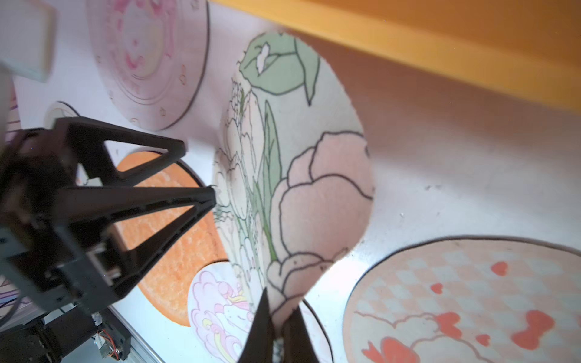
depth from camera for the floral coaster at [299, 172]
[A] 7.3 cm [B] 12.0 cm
[A]
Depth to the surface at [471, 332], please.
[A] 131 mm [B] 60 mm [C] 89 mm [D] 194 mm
[A]
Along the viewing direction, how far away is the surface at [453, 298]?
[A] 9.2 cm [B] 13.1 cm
[B]
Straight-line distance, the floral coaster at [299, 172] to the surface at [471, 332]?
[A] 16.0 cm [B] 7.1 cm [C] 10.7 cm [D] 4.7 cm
[A]
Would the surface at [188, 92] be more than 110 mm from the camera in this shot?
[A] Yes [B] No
[A]
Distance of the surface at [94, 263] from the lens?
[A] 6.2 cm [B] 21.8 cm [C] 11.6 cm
[C]
